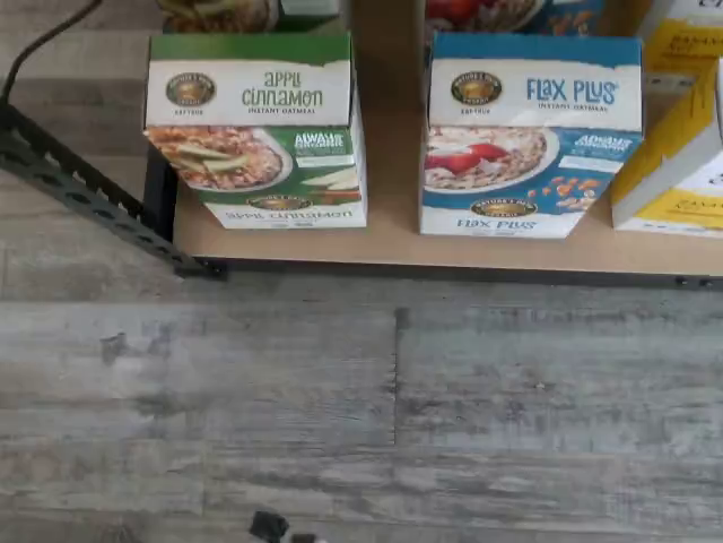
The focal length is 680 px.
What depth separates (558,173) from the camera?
1.489 feet

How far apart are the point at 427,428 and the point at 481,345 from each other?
0.094 metres

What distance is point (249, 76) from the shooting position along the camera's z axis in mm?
411

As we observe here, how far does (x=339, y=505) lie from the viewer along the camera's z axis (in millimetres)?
640

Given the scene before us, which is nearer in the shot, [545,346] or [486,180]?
[486,180]

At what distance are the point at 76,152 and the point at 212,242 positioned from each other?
224mm

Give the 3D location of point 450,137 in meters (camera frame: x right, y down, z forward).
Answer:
(0.047, -0.087, 0.406)

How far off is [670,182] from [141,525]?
1.792 feet

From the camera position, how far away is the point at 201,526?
0.645 meters

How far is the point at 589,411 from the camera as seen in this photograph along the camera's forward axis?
641 mm

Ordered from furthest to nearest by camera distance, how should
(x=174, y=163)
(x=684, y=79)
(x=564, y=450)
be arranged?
(x=564, y=450), (x=684, y=79), (x=174, y=163)

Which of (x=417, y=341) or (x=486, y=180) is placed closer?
(x=486, y=180)

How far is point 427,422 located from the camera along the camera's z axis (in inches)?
25.45

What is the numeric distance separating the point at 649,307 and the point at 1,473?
2.114 ft

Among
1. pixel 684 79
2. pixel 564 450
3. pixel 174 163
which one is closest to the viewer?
pixel 174 163

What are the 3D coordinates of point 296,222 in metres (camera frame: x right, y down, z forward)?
(-0.063, -0.052, 0.571)

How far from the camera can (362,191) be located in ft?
1.700

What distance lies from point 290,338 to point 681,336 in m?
0.373

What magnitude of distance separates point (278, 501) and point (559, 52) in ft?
1.514

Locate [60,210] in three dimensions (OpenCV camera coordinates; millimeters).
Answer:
(-319, -75, 705)

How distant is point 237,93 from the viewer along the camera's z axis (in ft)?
1.342

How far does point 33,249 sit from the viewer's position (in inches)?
27.55
